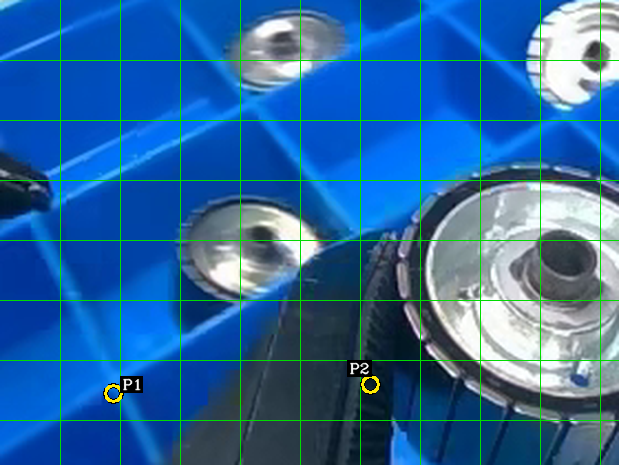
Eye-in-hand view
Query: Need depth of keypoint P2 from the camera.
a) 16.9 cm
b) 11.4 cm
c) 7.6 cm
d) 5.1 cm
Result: c
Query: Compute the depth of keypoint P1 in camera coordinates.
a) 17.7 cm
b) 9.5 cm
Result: a
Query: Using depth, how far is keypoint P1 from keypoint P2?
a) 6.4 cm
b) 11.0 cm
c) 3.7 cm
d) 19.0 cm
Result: b
